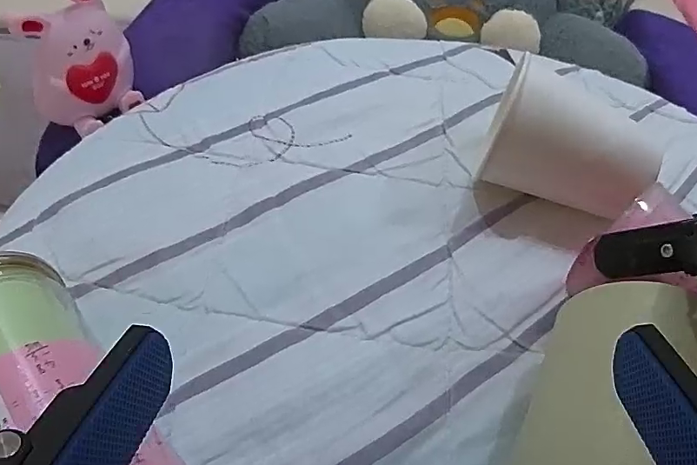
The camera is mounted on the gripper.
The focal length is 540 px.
**Exchanging the pink-labelled jar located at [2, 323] with the white paper cup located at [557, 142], does the white paper cup travel toward the image's left or right side? Answer in JSON.**
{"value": "left"}

**For a loop over y counting up from 0 in top-left-origin pixel coordinates, which is reached first, the pink-labelled jar or the white paper cup? Answer in JSON.**
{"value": "the white paper cup"}

**If a second camera were placed far out along the first camera's view direction, facing back at it, which object would it see as more distant, the pink-labelled jar or the white paper cup? Answer in JSON.**
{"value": "the pink-labelled jar"}

**Which way would you flick the white paper cup, left or right from the camera's view, to shrink its gap to the pink-labelled jar? Answer in JSON.**
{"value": "left"}

**Reading the picture upward from its lower edge, which comes last, the white paper cup or the pink-labelled jar? Answer in JSON.**
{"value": "the white paper cup"}

**If the gripper always grabs whichever remaining object is closest to the camera, would it grab the white paper cup earlier than the pink-labelled jar? Answer in JSON.**
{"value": "no"}

